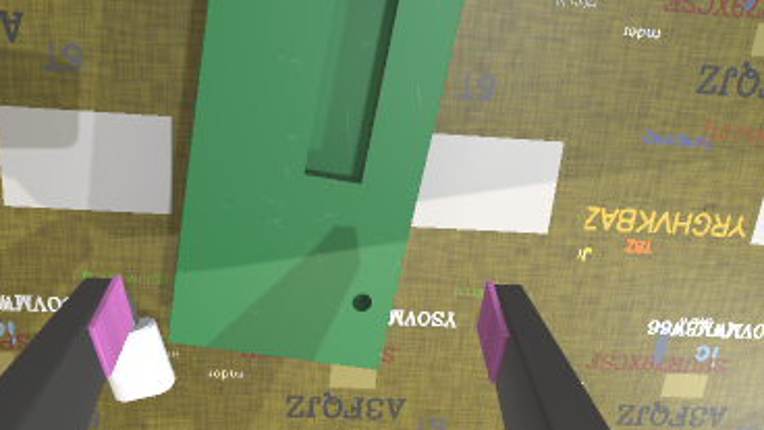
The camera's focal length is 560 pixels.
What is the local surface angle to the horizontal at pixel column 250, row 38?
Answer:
around 0 degrees
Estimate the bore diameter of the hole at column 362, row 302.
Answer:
around 0.3 inches
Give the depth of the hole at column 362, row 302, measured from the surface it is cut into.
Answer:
around 0.5 inches
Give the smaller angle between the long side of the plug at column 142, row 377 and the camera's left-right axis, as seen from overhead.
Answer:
around 79 degrees
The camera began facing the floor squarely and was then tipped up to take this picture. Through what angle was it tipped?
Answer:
around 19 degrees
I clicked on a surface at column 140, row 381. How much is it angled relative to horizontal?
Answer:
around 1 degree
